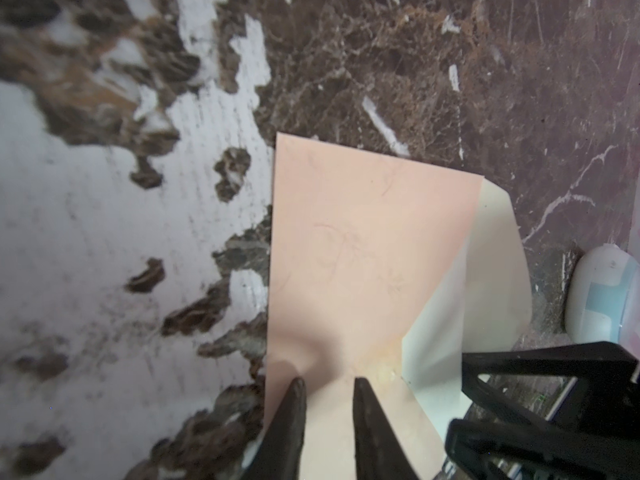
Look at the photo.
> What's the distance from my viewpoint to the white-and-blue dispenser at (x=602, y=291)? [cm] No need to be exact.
24
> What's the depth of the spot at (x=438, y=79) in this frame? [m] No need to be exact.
0.12
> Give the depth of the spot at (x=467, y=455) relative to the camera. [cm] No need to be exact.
11
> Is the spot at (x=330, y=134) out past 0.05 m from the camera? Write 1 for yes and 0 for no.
1
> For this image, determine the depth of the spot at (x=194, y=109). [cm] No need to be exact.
7
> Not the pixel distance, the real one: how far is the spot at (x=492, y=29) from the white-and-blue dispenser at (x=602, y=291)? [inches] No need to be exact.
10
